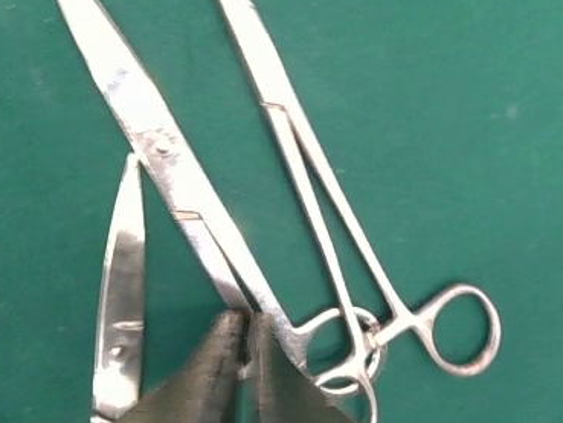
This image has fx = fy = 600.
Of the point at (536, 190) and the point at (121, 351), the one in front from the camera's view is the point at (121, 351).
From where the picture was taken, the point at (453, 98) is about 15.8 centimetres away.
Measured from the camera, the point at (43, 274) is 13.6 centimetres away.
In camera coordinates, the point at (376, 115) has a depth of 15.3 centimetres.
